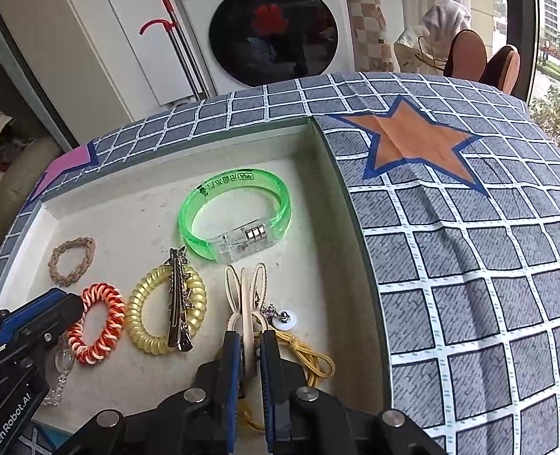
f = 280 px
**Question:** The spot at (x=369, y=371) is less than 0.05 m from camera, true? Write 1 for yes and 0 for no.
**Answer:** 0

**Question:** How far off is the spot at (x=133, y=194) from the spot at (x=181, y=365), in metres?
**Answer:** 0.169

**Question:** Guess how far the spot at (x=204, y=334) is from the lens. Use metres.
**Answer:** 0.137

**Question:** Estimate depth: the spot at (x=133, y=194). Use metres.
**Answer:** 0.232

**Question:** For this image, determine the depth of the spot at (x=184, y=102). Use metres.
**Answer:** 1.137

